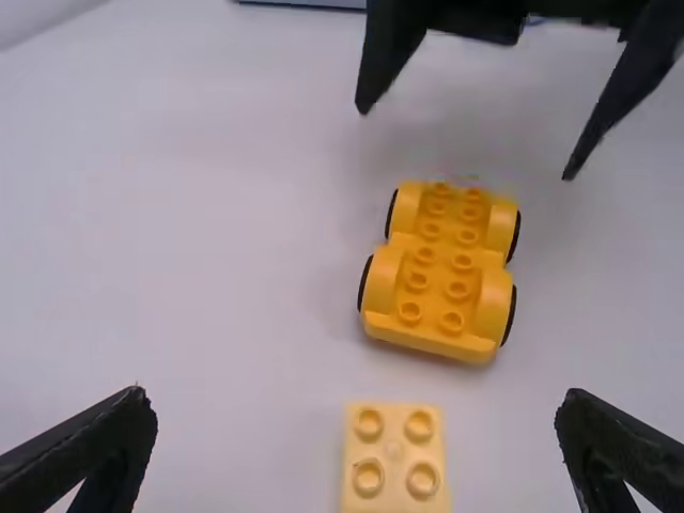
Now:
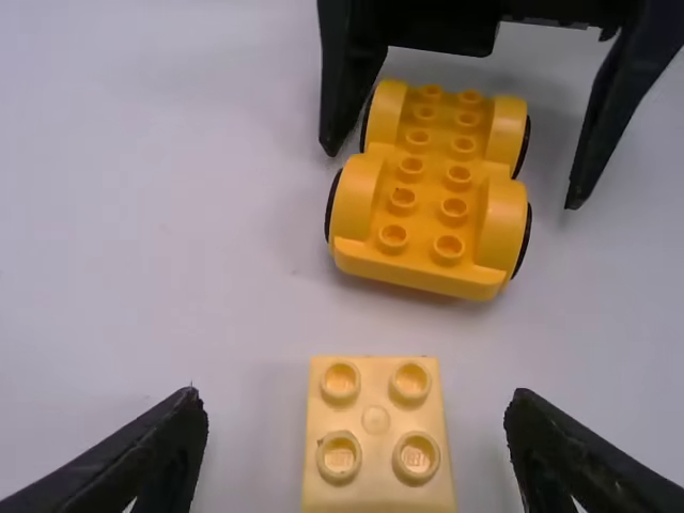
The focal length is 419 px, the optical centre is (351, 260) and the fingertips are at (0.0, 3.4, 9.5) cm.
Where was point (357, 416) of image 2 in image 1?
[381, 448]
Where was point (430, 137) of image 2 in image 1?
[440, 229]
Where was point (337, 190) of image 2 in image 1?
[368, 274]
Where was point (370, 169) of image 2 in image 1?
[394, 256]
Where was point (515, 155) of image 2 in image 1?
[508, 244]
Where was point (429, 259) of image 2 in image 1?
[437, 330]
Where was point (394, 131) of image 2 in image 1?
[412, 223]
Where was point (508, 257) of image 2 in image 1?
[497, 330]
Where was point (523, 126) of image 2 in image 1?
[514, 220]
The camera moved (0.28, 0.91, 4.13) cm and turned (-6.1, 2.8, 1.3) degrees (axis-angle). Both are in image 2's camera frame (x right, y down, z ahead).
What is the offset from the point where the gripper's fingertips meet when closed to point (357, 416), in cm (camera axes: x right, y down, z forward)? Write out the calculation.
Match in image 1: (381, 448)
Lens distortion: small
Without the rotation = (381, 448) rotated by (6.1, -2.8, -1.3) degrees = (363, 396)
Disparity in y = 396 − 416 = -20 px
Pixels from centre = 396 − 260 = 136 px
Depth = (focal length × move down − pixels from centre × move ahead) / disparity = (419 × 0.91 − 136 × 4.13) / (-20) = (381.29 − 561.68) / (-20) = -180.39 / (-20) = 9.0 cm
Right of the camera = (x − centre x) × depth / focal length = (357 − 351) × 9.0 / 419 = 0.1 cm
Down from the camera = (y − centre y) × depth / focal length = (416 − 260) × 9.0 / 419 = 3.4 cm
Offset = (right, down, depth) − fingertips = (0.1, 3.4, 9.0) − (0.0, 3.4, 9.5) = (0.1, 0.0, -0.5) cm
If I closed now, would that point be between the fingertips? yes
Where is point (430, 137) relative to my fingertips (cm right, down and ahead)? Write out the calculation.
Match in image 1: (440, 229)
Lens distortion: small
Without the rotation = (440, 229) rotated by (6.1, -2.8, -1.3) degrees = (419, 182)
Disparity in y = 182 − 137 = 45 px
Pixels from centre = 182 − 260 = -78 px
Depth = (focal length × move down − pixels from centre × move ahead) / disparity = (419 × 0.91 − (-78) × 4.13) / 45 = (381.29 − (-322.14)) / 45 = 703.43 / 45 = 15.6 cm
Right of the camera = (x − centre x) × depth / focal length = (430 − 351) × 15.6 / 419 = 2.9 cm
Down from the camera = (y − centre y) × depth / focal length = (137 − 260) × 15.6 / 419 = -4.6 cm
Offset = (right, down, depth) − fingertips = (2.9, -4.6, 15.6) − (0.0, 3.4, 9.5) = (2.9, -8.0, 6.1) cm
If I closed now, would that point be between the fingertips? no
